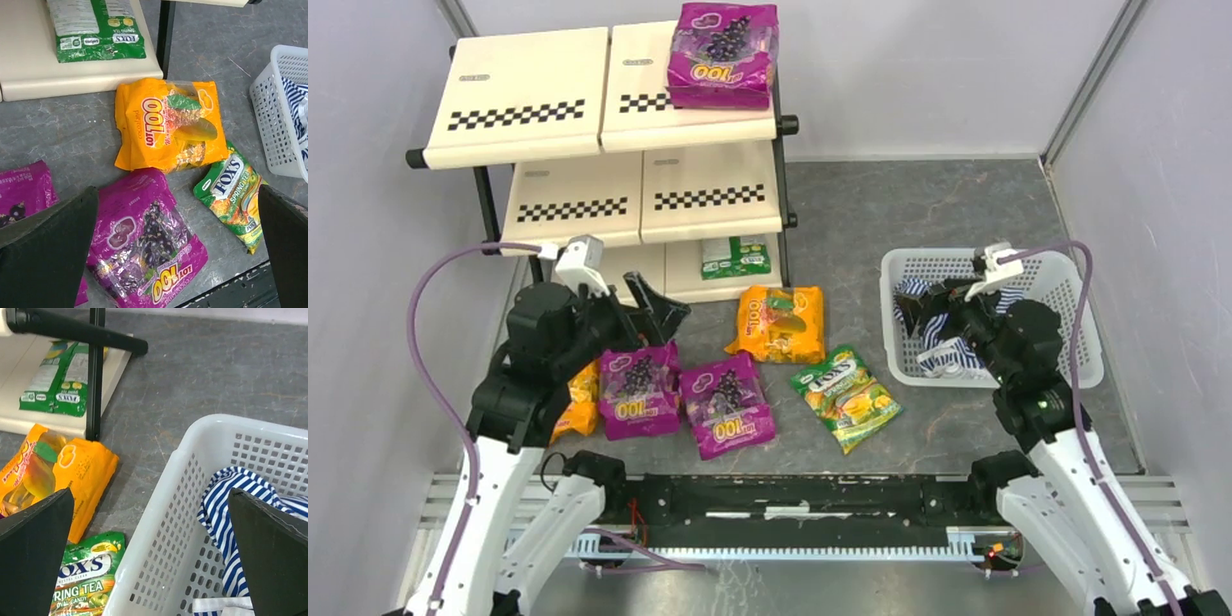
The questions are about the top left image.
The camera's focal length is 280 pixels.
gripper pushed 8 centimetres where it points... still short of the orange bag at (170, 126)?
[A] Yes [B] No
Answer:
A
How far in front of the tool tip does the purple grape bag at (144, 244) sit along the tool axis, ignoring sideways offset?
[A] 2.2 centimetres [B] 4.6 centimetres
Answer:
B
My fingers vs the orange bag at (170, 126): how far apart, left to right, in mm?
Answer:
Left 11 millimetres.
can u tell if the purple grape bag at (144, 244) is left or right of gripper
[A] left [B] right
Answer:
A
